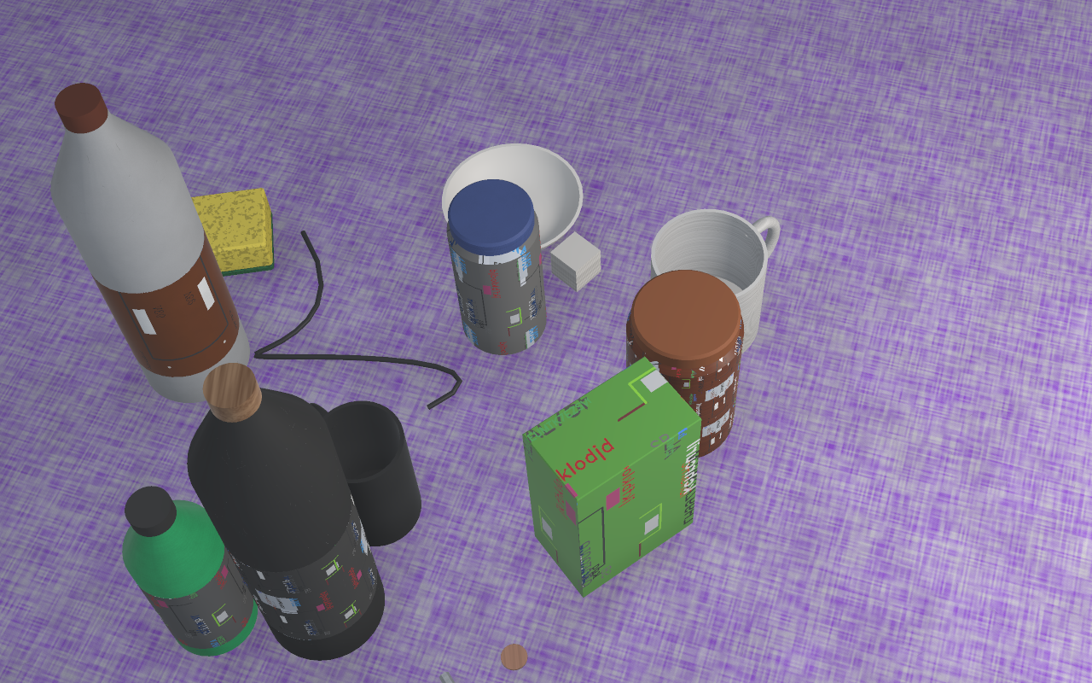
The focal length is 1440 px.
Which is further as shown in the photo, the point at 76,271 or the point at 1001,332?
the point at 76,271

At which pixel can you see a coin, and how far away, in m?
[514,656], 1.039 m

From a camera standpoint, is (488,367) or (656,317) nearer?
(656,317)

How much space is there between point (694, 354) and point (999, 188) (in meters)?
0.411

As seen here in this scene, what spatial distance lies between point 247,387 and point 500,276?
0.315 m

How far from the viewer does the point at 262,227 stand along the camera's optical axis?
122.1 cm

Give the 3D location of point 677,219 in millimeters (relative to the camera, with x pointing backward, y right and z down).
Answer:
(-1139, 104, -96)

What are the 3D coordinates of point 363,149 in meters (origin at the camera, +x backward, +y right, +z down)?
(-1.313, -0.166, -0.175)

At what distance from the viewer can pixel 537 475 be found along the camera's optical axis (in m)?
0.985

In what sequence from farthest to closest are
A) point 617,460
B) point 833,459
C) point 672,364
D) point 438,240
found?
1. point 438,240
2. point 833,459
3. point 672,364
4. point 617,460

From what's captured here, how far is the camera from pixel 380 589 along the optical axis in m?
1.048

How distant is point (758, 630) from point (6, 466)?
60.4 centimetres

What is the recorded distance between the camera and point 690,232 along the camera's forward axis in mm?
1161

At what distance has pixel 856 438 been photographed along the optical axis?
3.692ft

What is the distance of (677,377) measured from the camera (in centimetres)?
101.5

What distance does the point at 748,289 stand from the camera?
1098 mm

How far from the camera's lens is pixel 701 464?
112.0 cm

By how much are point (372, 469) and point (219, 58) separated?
488 mm
